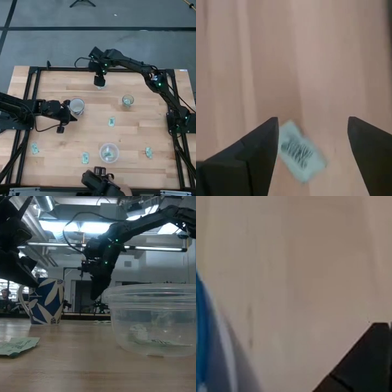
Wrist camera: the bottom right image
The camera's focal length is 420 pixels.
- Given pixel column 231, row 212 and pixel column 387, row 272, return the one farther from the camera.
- Pixel column 231, row 212 is the farther one.
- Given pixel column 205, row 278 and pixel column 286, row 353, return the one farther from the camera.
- Pixel column 205, row 278 is the farther one.
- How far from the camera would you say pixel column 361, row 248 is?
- I'd say 8.8 inches.
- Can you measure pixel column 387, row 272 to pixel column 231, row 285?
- Around 3.2 inches.
